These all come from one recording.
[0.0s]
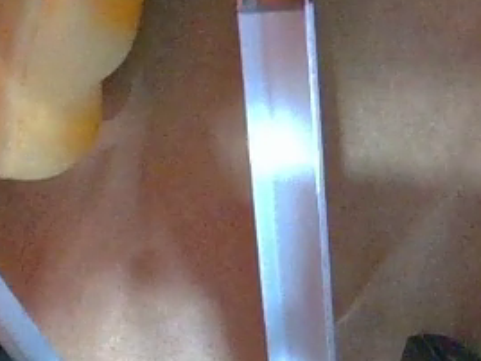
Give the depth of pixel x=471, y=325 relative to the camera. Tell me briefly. 0.140 m from the camera.
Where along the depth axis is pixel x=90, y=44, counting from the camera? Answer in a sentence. It's 0.127 m away.
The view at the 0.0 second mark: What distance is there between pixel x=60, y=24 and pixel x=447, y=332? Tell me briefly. approx 0.087 m
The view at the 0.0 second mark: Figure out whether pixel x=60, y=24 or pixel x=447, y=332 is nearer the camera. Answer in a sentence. It looks like pixel x=60, y=24 is nearer.
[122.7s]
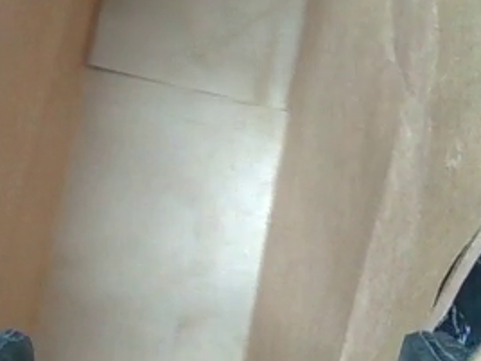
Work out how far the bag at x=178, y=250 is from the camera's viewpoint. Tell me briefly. Roughly 0.386 m from the viewpoint.
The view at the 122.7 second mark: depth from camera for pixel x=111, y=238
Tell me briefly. Roughly 0.381 m.
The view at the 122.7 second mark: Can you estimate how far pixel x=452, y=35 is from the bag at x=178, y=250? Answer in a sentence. They're about 0.239 m apart.
